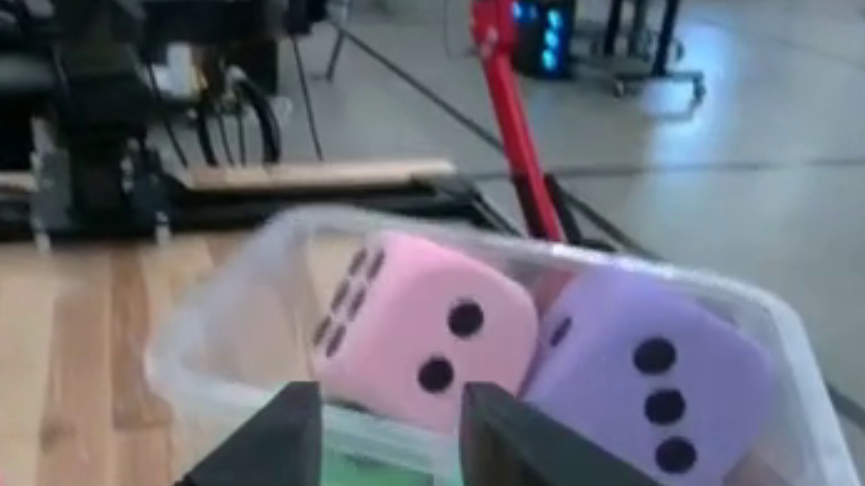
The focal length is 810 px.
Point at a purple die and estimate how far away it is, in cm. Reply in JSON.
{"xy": [654, 375], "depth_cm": 32.5}
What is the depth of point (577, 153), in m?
3.691
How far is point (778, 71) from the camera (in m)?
5.137
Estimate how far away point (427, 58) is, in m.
4.850
